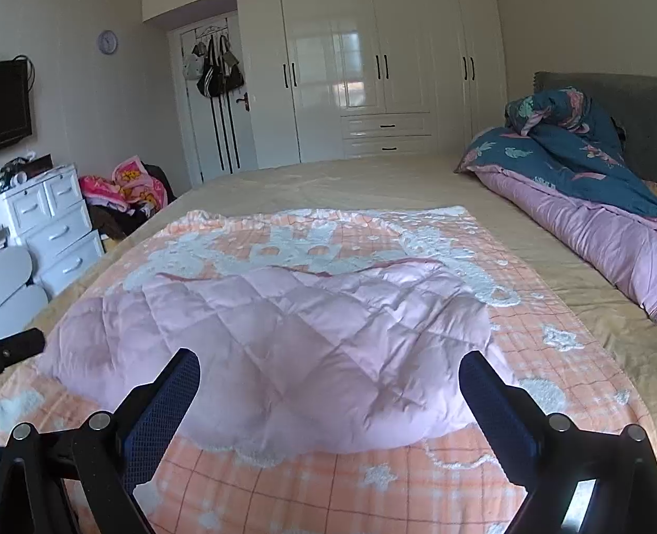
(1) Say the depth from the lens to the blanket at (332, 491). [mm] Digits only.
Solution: 256
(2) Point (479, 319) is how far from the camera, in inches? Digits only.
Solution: 11.2
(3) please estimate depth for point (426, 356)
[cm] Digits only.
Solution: 27.3
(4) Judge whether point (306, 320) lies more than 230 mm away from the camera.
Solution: Yes.
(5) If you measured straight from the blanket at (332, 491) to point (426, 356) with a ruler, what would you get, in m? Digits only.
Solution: 0.162
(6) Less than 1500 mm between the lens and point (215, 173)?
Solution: No.
